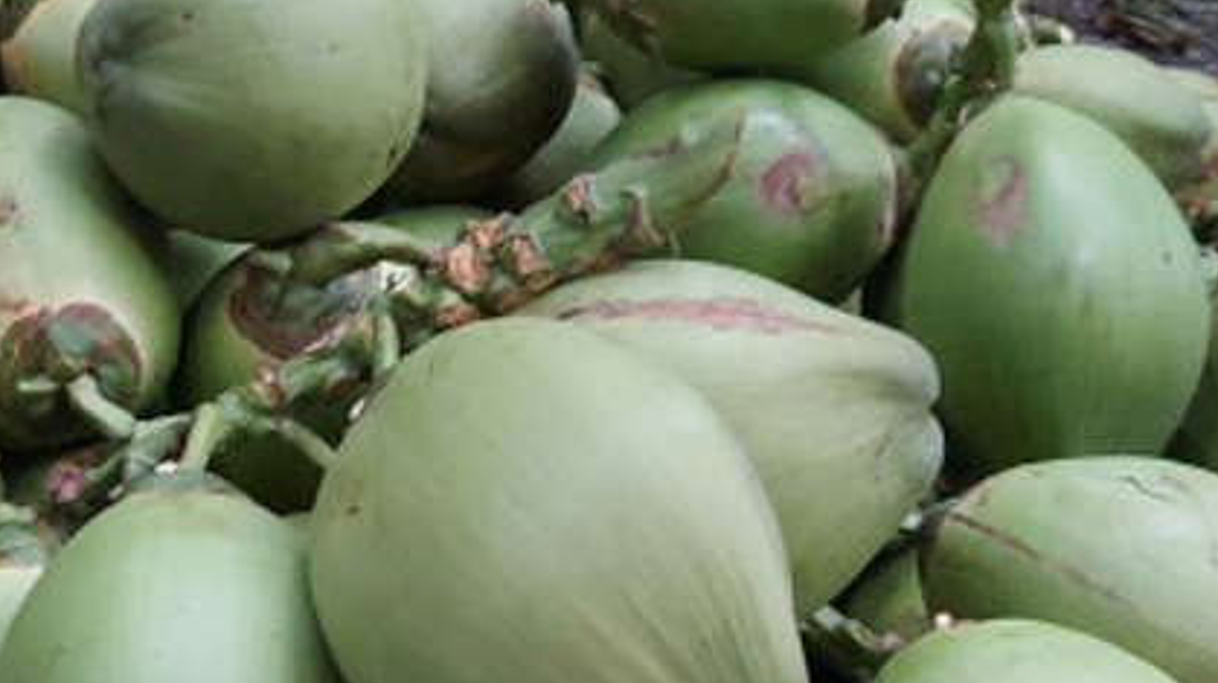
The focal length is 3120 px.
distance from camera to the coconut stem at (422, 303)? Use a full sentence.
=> The camera is separated from the coconut stem at (422, 303) by 1.43 m.
